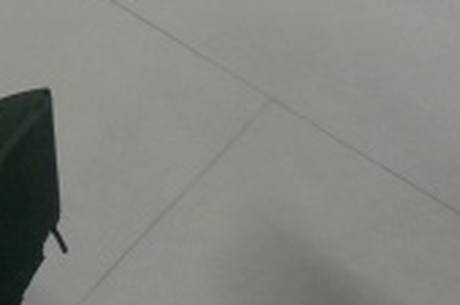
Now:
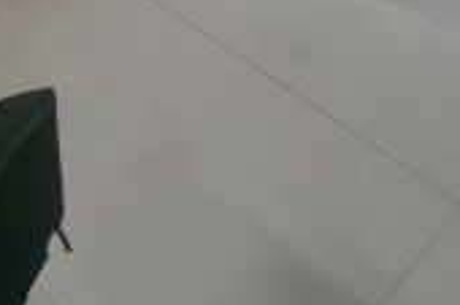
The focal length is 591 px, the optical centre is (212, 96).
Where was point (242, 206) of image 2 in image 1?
[68, 113]
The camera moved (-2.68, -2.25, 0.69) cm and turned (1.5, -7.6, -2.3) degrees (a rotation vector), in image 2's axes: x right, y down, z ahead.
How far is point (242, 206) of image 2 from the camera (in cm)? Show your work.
Same point in image 1: (68, 113)
Lens distortion: small
Corrected for the turn = (68, 113) rotated by (-1.5, 7.6, 2.3) degrees = (148, 124)
Parallax in x = 148 - 242 = -94 px
Pixels from centre = 148 - 212 = -64 px
Depth = (focal length · move right - pixels from centre · move ahead) / parallax = (591 · (-2.68) - (-64) · 0.69) / (-94) = (-1583.88 - (-44.16)) / (-94) = -1539.72 / (-94) = 16.4 cm
